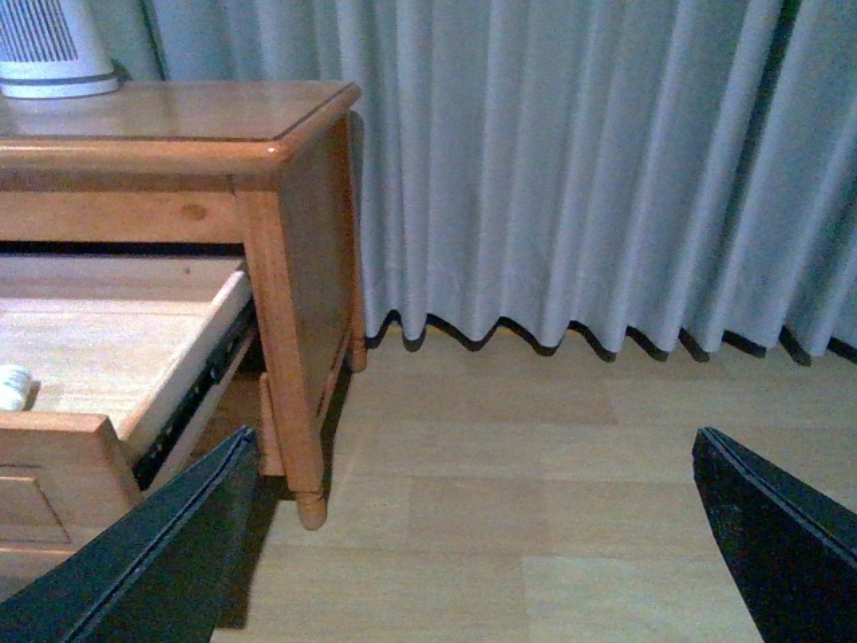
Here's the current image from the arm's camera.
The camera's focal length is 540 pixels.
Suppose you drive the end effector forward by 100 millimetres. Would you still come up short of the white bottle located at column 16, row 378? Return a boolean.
true
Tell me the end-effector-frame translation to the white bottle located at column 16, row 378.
left 296 millimetres, down 145 millimetres, forward 224 millimetres
